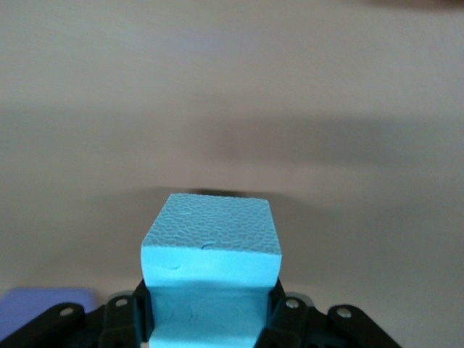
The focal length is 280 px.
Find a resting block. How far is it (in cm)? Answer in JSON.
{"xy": [212, 255], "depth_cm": 11.3}
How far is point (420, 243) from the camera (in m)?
0.211
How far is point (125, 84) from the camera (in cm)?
17.8
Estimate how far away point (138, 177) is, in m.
0.196
